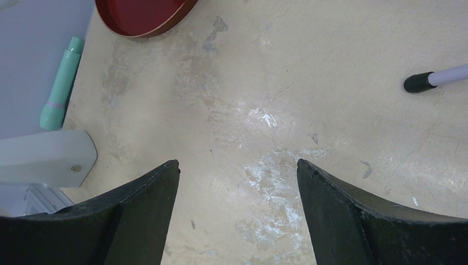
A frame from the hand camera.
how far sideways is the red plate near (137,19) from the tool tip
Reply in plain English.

For the red plate near (137,19): 0.194 metres to the left.

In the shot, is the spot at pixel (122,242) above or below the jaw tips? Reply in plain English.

The spot at pixel (122,242) appears below the jaw tips in the shot.

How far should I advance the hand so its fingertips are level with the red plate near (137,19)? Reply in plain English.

0.401 metres more.

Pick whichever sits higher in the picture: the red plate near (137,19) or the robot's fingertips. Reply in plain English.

In the picture, the red plate near (137,19) appears higher than the robot's fingertips.

